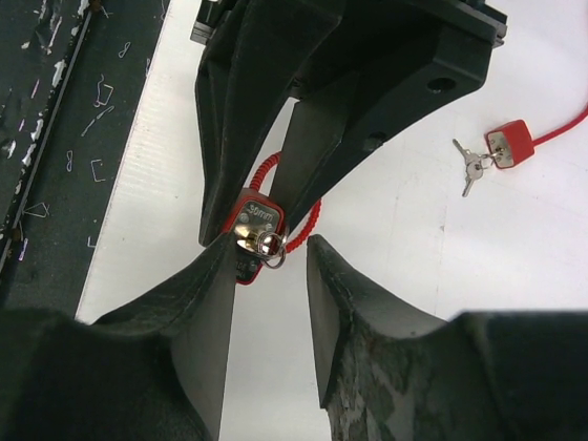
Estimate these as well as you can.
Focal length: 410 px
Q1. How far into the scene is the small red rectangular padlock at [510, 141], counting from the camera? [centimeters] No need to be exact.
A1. Around 33 cm.

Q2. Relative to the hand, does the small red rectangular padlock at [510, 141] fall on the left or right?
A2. Right.

